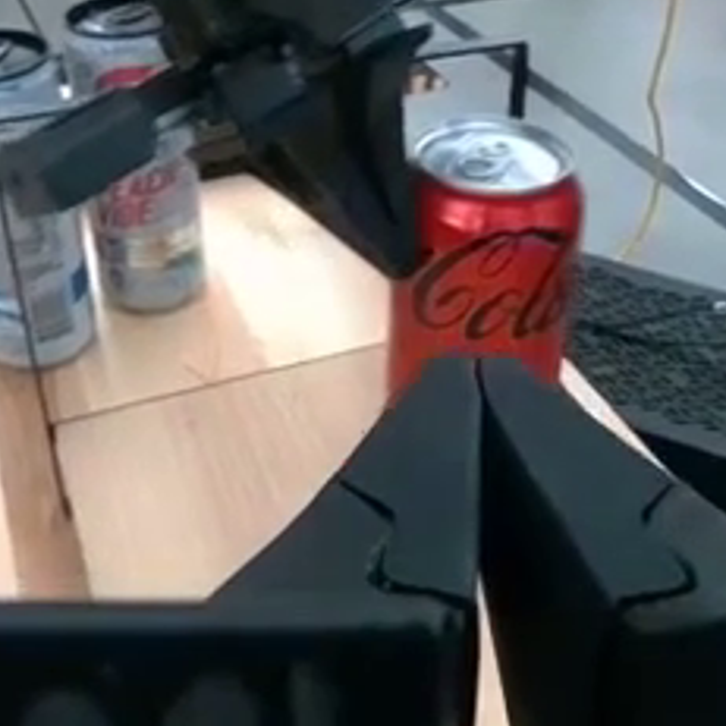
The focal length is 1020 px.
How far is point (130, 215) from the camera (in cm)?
50.0
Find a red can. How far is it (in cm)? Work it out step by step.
Pixel: (488, 253)
Opposite edges: (423, 255), (573, 273)
Size in the image = sqrt((573 - 423)**2 + (273 - 255)**2) = 151 px
Physical size ~ 5.0 cm
Depth = focal length * physical size / size in the image = 1020 * 5.0 / 151 = 33.8 cm
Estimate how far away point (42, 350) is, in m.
0.487
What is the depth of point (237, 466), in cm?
38.4
